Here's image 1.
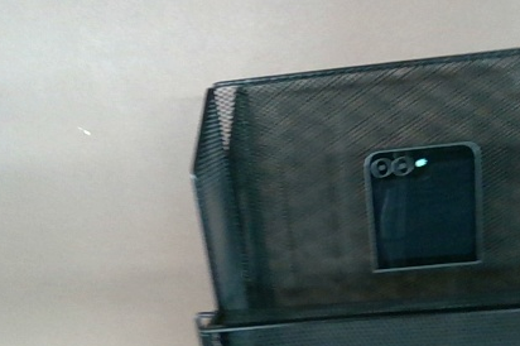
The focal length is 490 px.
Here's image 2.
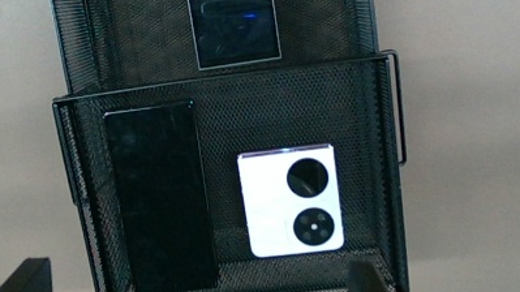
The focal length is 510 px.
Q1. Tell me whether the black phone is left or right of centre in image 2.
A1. left

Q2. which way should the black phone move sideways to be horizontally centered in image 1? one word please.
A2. left

